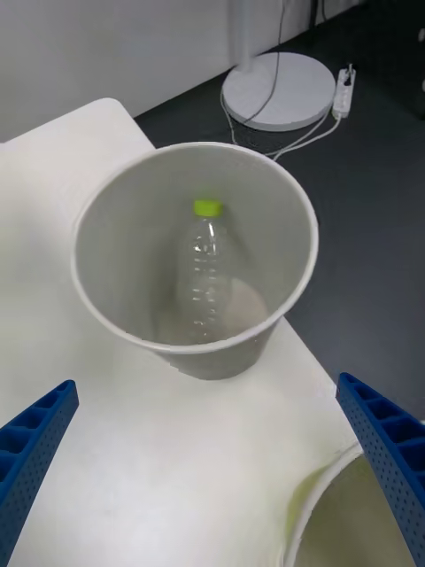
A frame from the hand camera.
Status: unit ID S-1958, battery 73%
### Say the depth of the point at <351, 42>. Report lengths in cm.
I'd estimate 192.7 centimetres.

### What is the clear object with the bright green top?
It is a transparent plastic bottle with a green cap.

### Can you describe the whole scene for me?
A light gray, round container stands on a white table with a clear bottle inside it, and part of another container shows at the lower right. Blue gripper fingers reach in from both sides. Behind the table, a round white base and some cables sit on a dark floor next to a pale wall.

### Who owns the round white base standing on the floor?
I can't tell who owns it from the photo.

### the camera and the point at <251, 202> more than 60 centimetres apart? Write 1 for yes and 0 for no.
0

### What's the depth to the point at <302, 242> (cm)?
29.9 centimetres or so.

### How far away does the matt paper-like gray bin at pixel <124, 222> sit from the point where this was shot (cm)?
Roughly 36.3 centimetres from the viewpoint.

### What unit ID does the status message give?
The unit ID is S-1958.

